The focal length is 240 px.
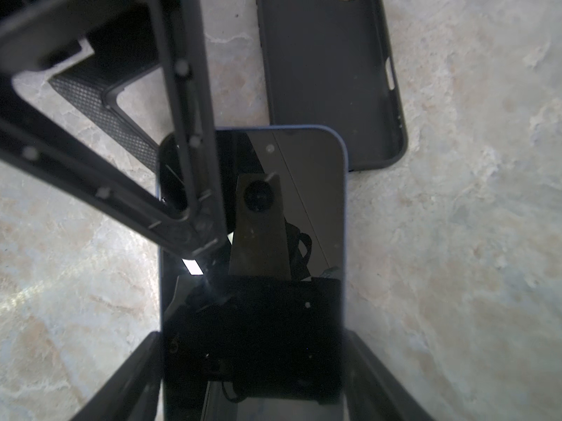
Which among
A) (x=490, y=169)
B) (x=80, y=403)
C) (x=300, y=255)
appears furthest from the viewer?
(x=490, y=169)

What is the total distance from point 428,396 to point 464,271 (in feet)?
0.203

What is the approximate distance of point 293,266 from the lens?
3.52 inches

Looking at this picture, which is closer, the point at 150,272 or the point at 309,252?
the point at 309,252

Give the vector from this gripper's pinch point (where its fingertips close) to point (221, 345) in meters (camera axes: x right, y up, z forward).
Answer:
(-0.009, 0.004, -0.008)

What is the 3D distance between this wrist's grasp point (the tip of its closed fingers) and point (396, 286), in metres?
0.085

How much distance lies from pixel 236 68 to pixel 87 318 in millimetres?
165

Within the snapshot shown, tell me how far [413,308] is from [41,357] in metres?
0.201

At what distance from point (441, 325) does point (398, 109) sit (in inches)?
4.40

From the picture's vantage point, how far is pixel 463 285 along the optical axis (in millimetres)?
137

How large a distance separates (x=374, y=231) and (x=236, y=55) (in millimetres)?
133

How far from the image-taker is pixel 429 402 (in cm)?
12.6

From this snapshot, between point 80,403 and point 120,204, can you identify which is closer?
point 120,204

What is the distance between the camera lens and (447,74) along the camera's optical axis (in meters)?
0.159

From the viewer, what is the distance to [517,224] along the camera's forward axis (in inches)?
5.72

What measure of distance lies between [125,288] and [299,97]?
0.146 meters

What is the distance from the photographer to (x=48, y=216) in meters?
0.125

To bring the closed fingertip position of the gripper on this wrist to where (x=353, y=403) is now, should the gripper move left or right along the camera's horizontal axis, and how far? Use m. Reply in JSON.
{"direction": "right", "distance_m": 0.034}

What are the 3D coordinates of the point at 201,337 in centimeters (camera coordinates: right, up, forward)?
(-3.0, -4.4, 8.4)

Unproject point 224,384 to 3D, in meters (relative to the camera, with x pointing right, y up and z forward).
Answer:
(-0.021, -0.060, 0.085)

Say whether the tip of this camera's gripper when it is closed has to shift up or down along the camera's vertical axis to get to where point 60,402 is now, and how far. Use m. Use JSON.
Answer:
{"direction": "down", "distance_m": 0.045}

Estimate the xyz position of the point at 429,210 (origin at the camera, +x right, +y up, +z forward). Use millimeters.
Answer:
(81, 0, 143)

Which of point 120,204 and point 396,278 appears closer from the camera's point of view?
point 120,204

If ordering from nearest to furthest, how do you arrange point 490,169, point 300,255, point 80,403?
1. point 300,255
2. point 80,403
3. point 490,169

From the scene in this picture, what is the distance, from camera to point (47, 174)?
1.81 inches

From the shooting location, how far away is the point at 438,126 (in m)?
0.152

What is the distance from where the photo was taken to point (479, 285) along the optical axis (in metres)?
0.138
